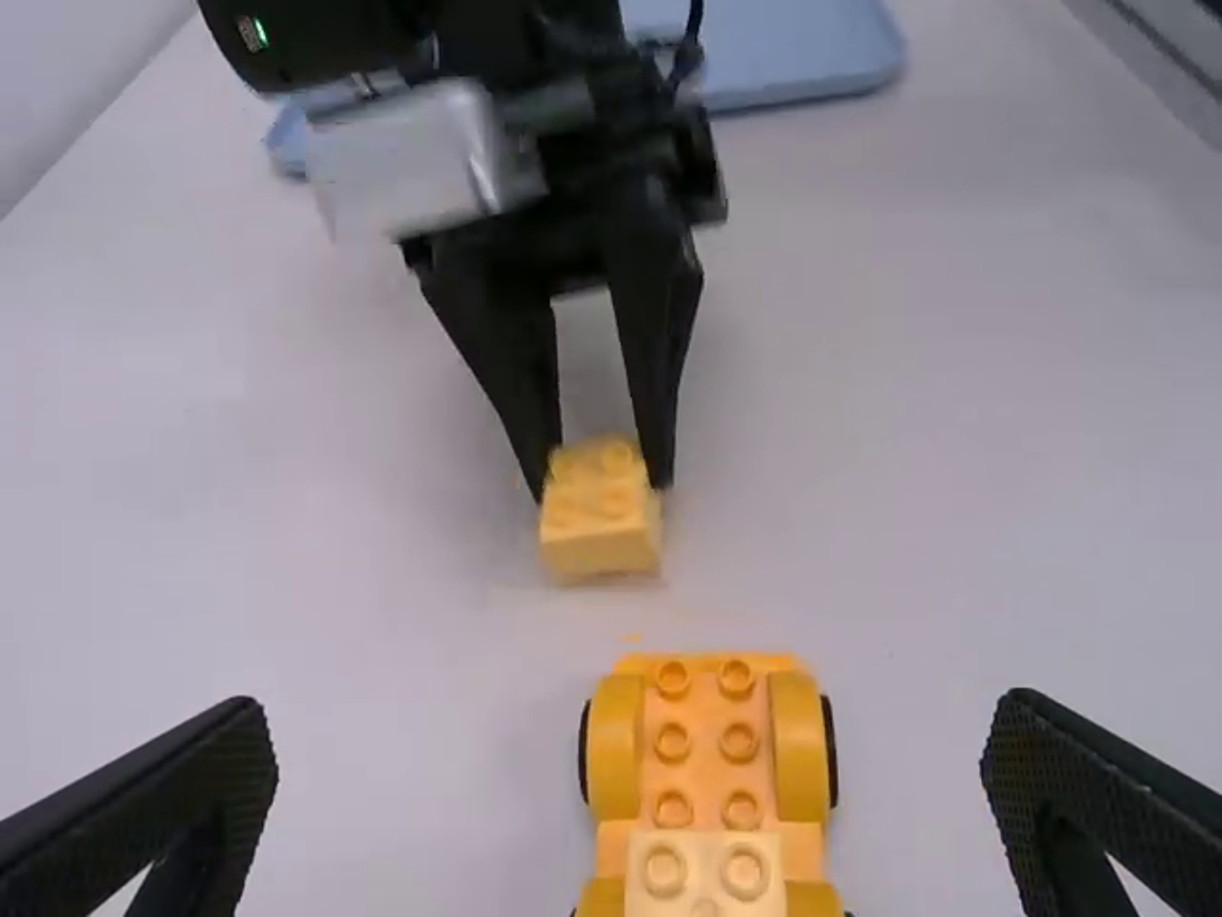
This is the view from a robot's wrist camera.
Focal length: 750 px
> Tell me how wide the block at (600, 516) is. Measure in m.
0.035 meters
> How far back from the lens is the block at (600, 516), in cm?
21.5 centimeters
